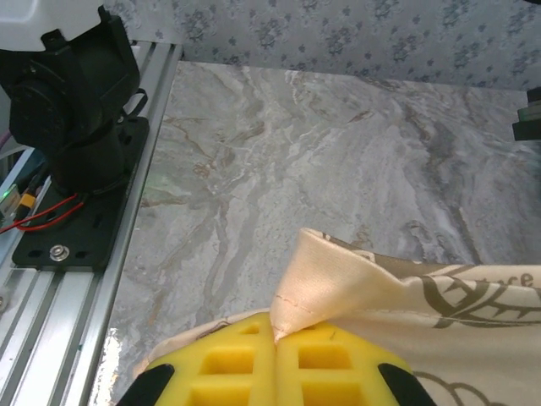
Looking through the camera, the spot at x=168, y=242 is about 29.0cm away.
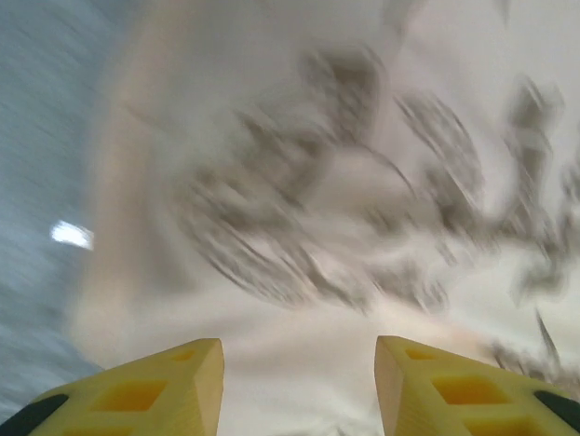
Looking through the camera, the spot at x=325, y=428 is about 17.7cm away.
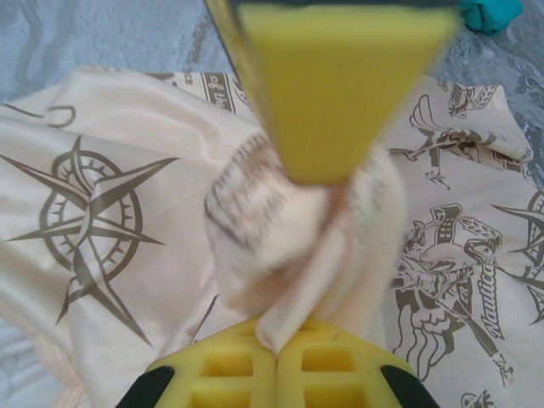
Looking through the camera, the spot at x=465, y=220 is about 25.7cm away.
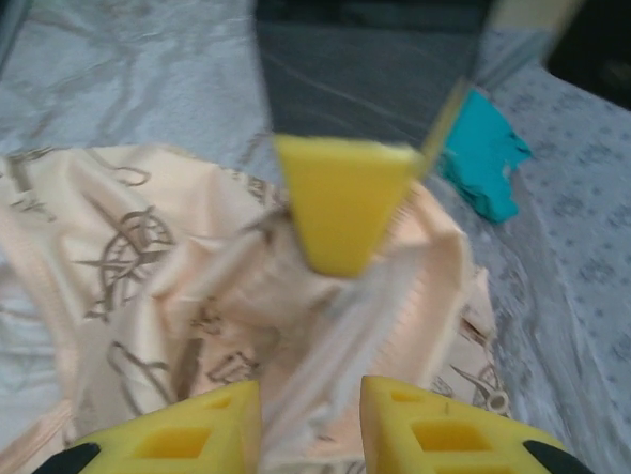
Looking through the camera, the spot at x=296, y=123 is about 9.9cm away.
